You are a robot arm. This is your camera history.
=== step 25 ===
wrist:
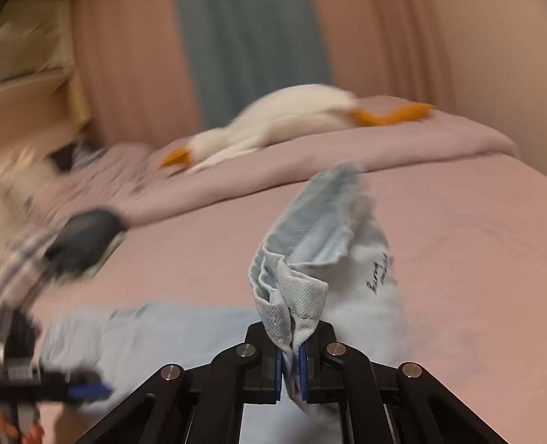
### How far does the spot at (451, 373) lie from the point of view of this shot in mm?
About 132 mm

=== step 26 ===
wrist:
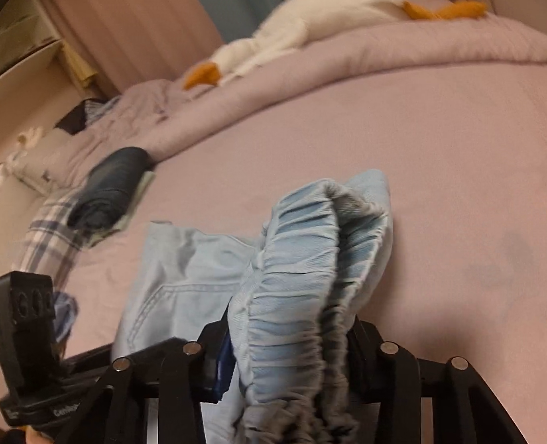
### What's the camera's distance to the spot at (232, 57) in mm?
About 632 mm

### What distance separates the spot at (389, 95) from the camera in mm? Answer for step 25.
About 1073 mm

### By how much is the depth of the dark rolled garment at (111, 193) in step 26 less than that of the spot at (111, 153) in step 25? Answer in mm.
607 mm

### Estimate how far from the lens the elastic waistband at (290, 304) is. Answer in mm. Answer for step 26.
About 79 mm

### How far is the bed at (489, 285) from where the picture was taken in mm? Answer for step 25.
About 181 mm

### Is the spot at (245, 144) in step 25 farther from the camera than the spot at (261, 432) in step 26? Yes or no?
Yes

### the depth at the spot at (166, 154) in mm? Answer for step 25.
About 1070 mm

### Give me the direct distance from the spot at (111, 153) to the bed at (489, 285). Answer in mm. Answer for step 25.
About 1481 mm

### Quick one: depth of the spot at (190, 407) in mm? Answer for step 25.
About 60 mm

